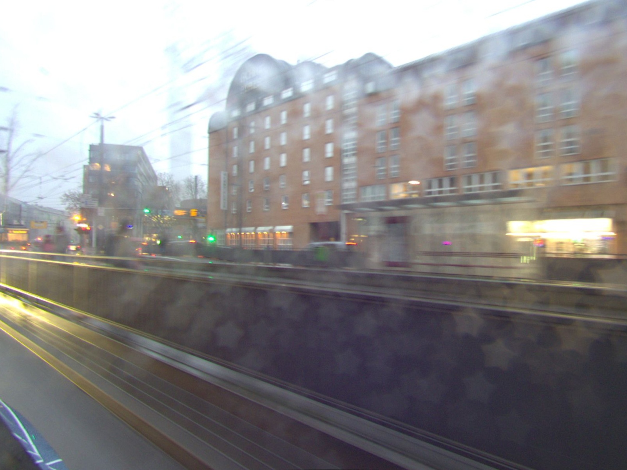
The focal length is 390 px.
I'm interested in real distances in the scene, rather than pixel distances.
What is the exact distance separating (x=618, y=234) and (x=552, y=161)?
6806 mm

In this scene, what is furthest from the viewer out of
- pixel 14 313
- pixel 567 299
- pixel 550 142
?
pixel 550 142

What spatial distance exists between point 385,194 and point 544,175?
1467 cm

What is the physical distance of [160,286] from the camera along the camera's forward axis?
13982mm

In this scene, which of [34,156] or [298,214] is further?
[298,214]

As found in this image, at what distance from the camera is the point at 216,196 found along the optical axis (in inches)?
2482

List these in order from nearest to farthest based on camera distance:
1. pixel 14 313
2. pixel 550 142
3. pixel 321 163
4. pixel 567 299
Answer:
1. pixel 14 313
2. pixel 567 299
3. pixel 550 142
4. pixel 321 163

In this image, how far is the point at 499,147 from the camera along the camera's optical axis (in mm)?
32121

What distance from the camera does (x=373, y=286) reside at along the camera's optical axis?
13.1 m

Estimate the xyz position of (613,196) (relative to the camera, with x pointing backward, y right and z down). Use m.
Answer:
(-26.48, 21.07, -2.63)

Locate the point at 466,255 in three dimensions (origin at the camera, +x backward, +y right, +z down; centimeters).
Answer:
(-1399, 557, 73)

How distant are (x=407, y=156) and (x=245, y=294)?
3061cm

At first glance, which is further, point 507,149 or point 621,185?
point 507,149

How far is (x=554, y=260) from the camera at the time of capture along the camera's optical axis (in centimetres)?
1225

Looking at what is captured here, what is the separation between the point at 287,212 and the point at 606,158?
3412cm

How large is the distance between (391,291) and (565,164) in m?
24.4

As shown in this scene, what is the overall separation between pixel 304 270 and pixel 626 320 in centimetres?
1203

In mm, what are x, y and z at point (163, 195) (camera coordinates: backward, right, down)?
(-30867, -11546, -2986)

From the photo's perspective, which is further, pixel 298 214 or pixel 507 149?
pixel 298 214

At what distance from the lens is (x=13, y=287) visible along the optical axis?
896cm

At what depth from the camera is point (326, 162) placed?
4621 centimetres

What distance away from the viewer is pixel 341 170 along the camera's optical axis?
44.5 m

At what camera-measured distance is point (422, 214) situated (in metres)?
15.5
